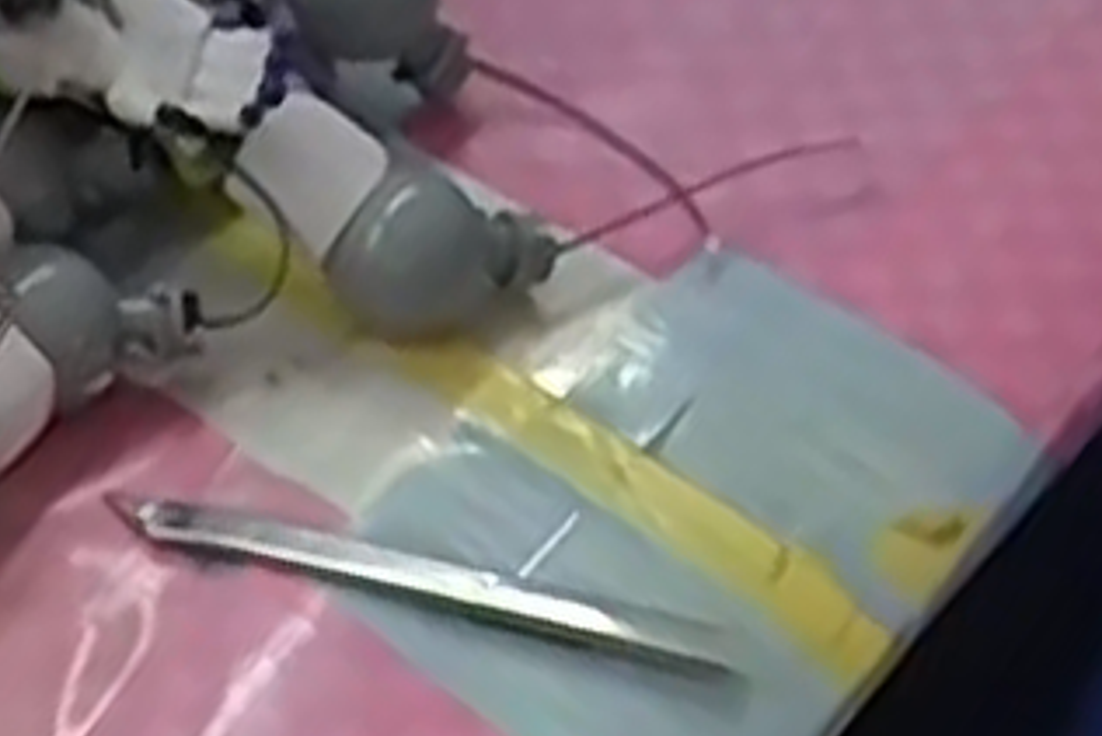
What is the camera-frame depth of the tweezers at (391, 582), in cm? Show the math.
Opposite edges: (110, 507), (721, 656)
Physical size across the line of sight ≈ 13.0 cm
Apparent size = √((721 - 110)² + (656 - 507)²) = 629 px
Focal length ≈ 2170 px
Depth = focal length × physical size / apparent size = 2170 × 13.0 / 629 = 44.8 cm
